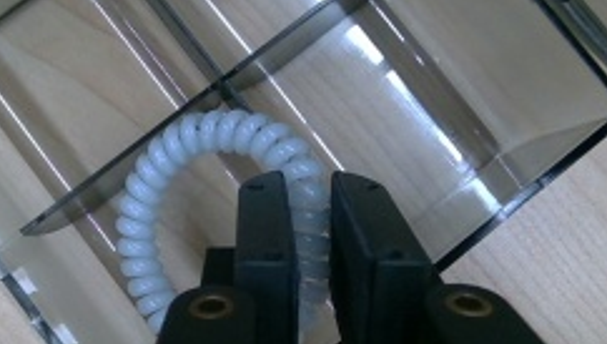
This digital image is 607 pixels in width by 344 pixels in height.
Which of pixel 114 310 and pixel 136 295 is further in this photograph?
pixel 114 310

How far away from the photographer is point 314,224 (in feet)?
0.354

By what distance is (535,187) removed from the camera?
11.5 centimetres

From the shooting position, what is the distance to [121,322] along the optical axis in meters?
0.146

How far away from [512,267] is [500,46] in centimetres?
6.4

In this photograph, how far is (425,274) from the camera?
2.98 inches

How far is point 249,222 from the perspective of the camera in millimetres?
86

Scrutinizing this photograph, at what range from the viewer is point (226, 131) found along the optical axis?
0.108 metres

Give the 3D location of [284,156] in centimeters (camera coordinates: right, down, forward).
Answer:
(-0.4, -0.3, 10.8)

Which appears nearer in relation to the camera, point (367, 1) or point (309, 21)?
point (309, 21)

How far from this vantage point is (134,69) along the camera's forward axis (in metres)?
0.151

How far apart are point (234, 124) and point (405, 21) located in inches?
2.99

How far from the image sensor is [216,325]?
0.066 m

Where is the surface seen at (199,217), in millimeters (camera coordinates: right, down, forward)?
(-29, 13, 150)

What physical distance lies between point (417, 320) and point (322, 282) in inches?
1.30

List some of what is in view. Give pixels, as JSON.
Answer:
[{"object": "white coiled cord", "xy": [164, 204]}]

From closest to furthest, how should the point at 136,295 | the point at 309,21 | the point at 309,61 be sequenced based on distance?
the point at 136,295
the point at 309,21
the point at 309,61

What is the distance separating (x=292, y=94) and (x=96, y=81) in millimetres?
55
